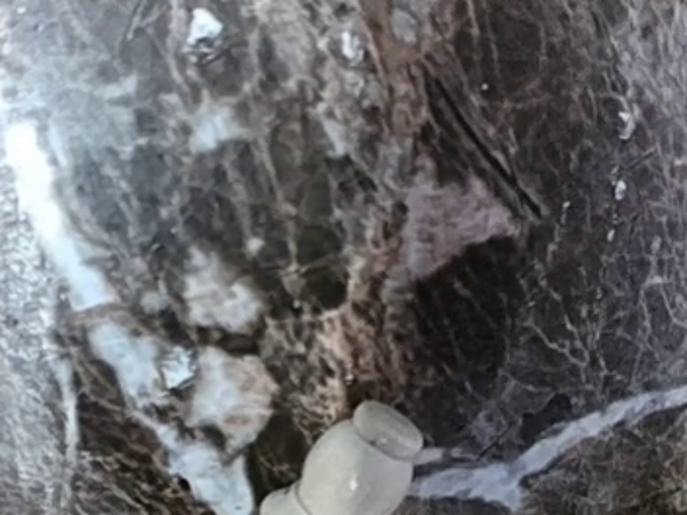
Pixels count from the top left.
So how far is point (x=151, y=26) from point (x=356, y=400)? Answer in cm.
roughly 5 cm

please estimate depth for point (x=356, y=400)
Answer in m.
roughly 0.09 m

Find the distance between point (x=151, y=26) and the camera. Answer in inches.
roughly 3 in

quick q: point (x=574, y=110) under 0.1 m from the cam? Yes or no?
yes

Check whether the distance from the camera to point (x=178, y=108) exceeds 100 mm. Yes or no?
no

